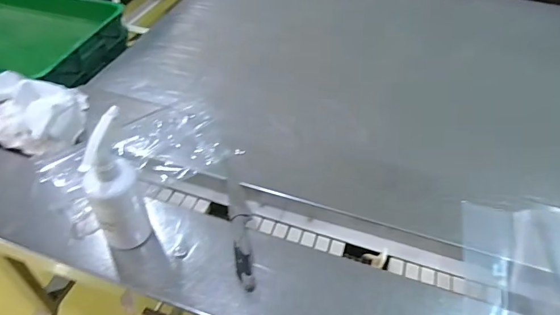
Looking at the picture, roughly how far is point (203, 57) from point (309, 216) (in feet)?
1.992

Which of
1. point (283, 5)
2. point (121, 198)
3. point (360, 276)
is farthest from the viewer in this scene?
point (283, 5)

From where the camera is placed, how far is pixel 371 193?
4.176ft

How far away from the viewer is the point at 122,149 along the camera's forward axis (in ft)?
2.370

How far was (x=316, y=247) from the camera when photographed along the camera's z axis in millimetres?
685

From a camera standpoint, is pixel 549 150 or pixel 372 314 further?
pixel 549 150

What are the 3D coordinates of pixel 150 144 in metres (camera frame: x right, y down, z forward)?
(-0.243, -0.024, 0.746)

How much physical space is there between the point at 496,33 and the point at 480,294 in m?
0.829

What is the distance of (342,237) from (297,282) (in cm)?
13.5

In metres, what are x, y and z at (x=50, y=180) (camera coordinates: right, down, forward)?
(-0.414, 0.041, 0.714)

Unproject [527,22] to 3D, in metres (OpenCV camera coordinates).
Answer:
(0.704, -0.384, 1.130)

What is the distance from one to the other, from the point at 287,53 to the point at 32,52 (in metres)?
0.761

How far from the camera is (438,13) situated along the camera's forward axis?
1.200m

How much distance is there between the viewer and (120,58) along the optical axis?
1.036 metres

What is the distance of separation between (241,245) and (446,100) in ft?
2.896

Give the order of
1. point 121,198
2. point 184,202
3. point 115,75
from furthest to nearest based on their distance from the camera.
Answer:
point 115,75 > point 184,202 > point 121,198

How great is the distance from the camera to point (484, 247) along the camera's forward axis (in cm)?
65.4

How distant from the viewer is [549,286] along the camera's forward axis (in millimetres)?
596

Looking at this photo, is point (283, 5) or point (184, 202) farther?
point (283, 5)

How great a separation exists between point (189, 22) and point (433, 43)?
0.755 m

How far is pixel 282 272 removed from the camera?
2.021 ft

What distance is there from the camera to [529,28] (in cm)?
112.2
